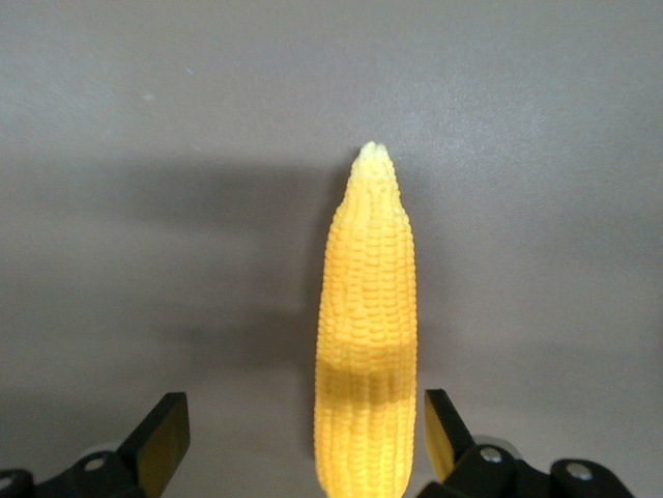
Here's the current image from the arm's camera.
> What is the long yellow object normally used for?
It is normally eaten as food, or used as a toy if it is a pretend one.
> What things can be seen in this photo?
An ear of corn, two black and yellow gripper fingers, and a plain grey surface.
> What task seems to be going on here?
Probably picking up or placing the corn.
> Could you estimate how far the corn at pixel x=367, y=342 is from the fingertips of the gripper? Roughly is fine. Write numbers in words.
Three centimetres
